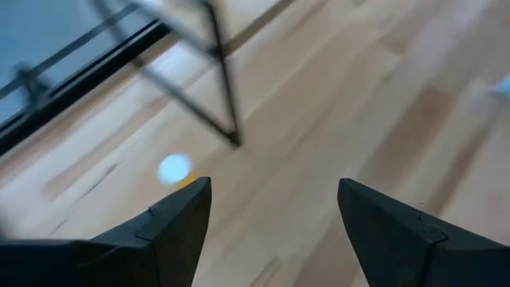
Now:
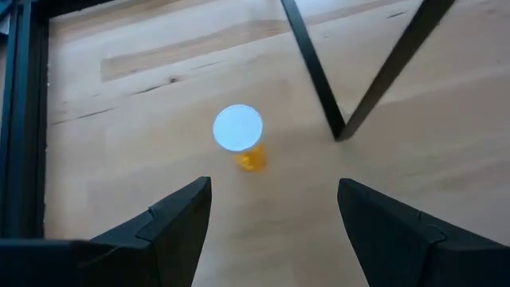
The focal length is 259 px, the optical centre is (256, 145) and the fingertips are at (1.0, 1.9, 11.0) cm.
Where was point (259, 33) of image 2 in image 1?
[154, 109]
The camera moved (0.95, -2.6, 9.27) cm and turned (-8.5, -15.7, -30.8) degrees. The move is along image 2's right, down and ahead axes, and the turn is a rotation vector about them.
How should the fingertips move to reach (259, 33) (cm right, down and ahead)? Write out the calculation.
In image 1: (154, 109)
Lens distortion: small
With the camera's turn undone = (154, 109) rotated by (8.5, 15.7, 30.8) degrees = (266, 44)
Parallax in y = 44 - 33 = 11 px
Pixels from centre = 44 - 145 = -101 px
Depth = (focal length * move down - pixels from centre * move ahead) / parallax = (259 * (-2.6) - (-101) * 9.27) / 11 = (-673.4 - (-936.27)) / 11 = 262.87 / 11 = 23.9 cm
Right of the camera = (x - centre x) * depth / focal length = (259 - 256) * 23.9 / 259 = 0.3 cm
Down from the camera = (y - centre y) * depth / focal length = (33 - 145) * 23.9 / 259 = -10.3 cm
Offset = (right, down, depth) - fingertips = (0.3, -10.3, 23.9) - (1.0, 1.9, 11.0) = (-0.7, -12.2, 12.9) cm
Between the fingers? no
